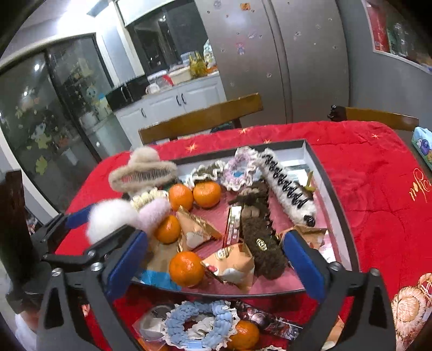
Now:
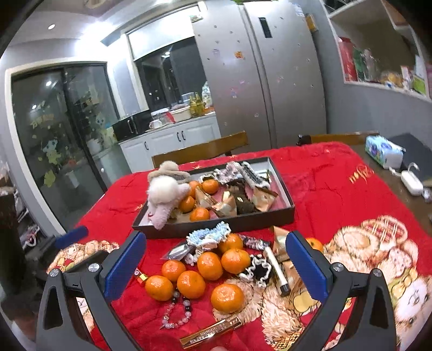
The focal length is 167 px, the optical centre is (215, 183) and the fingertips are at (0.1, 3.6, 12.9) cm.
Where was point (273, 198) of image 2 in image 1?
[321, 236]
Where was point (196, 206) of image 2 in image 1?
[181, 243]
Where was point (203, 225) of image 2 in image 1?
[192, 297]
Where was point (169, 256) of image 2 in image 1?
[143, 333]
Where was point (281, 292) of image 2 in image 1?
out of view
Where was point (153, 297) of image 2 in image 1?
out of view
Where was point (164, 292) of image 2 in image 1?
out of view
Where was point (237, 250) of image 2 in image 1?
out of view
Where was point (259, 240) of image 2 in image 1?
[288, 326]
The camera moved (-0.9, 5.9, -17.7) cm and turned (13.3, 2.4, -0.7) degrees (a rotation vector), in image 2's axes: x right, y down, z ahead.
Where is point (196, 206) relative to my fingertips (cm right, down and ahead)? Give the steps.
Same point in image 1: (181, 243)
Lens distortion: small
Corrected for the turn = (181, 243) rotated by (-13.3, -2.4, 0.7) degrees = (168, 292)
Shift in y = 292 - 206 = 86 px
Pixels from centre = 292 - 183 = 109 px
Depth = (focal length * move down - pixels from centre * move ahead) / shift = (167 * 5.9 - 109 * (-17.7)) / 86 = (985.3 - (-1929.3)) / 86 = 2914.6 / 86 = 33.9 cm
Right of the camera = (x - centre x) * depth / focal length = (196 - 215) * 33.9 / 167 = -3.9 cm
Down from the camera = (y - centre y) * depth / focal length = (206 - 183) * 33.9 / 167 = 4.7 cm
From the fingertips = (right, down, depth) - fingertips = (-3.9, 4.7, 33.9) - (0.1, 3.6, 12.9) = (-4.0, 1.1, 21.0) cm
Between the fingers? no
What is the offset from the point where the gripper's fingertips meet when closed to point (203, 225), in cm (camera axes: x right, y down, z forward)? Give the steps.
Same point in image 1: (192, 297)
Lens distortion: too large to triangulate
Depth ~ 27.3 cm
Right of the camera = (x - centre x) * depth / focal length = (203 - 215) * 27.3 / 167 = -2.0 cm
Down from the camera = (y - centre y) * depth / focal length = (225 - 183) * 27.3 / 167 = 6.9 cm
From the fingertips = (right, down, depth) - fingertips = (-2.0, 6.9, 27.3) - (0.1, 3.6, 12.9) = (-2.1, 3.3, 14.4) cm
Between the fingers? no
